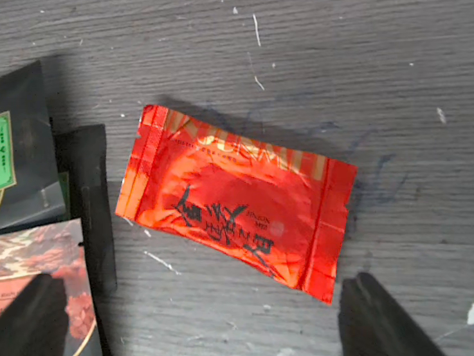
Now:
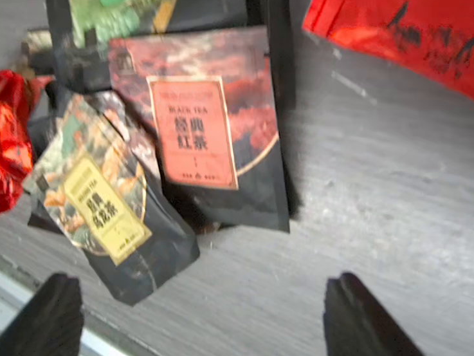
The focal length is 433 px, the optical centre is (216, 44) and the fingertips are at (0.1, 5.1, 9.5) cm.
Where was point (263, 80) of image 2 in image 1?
[79, 268]
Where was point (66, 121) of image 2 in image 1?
out of view
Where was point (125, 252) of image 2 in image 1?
out of view
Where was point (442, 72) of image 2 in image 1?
[218, 241]
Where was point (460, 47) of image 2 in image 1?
[227, 219]
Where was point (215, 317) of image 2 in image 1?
out of view
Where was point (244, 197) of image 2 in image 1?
out of view
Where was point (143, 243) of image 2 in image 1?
out of view
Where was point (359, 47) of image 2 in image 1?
[159, 226]
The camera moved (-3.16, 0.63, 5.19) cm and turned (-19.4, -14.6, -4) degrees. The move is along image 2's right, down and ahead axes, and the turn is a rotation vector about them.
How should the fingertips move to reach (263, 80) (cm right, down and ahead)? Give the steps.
In image 1: (79, 268)
Lens distortion: small
With the camera's turn undone = (79, 268) rotated by (19.4, 14.6, 4) degrees = (194, 93)
Parallax in x = 194 − 263 = -69 px
Pixels from centre = 194 − 216 = -22 px
Depth = (focal length × move right − pixels from centre × move ahead) / parallax = (433 × (-3.16) − (-22) × 5.19) / (-69) = (-1368.28 − (-114.18)) / (-69) = -1254.1 / (-69) = 18.2 cm
Right of the camera = (x − centre x) × depth / focal length = (263 − 216) × 18.2 / 433 = 2.0 cm
Down from the camera = (y − centre y) × depth / focal length = (80 − 44) × 18.2 / 433 = 1.5 cm
From the fingertips = (right, down, depth) − fingertips = (2.0, 1.5, 18.2) − (0.1, 5.1, 9.5) = (1.9, -3.6, 8.7) cm
Would closing now pinch that exact spot? no
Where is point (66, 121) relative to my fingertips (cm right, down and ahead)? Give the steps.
In image 1: out of view, so can't triangulate
Estimated depth ≈ 22.4 cm
Right of the camera ≈ -7.8 cm
Down from the camera ≈ 3.7 cm
From the fingertips = (right, down, depth) − fingertips = (-7.8, 3.7, 22.4) − (0.1, 5.1, 9.5) = (-7.9, -1.4, 12.9) cm
Would closing now pinch that exact spot? no
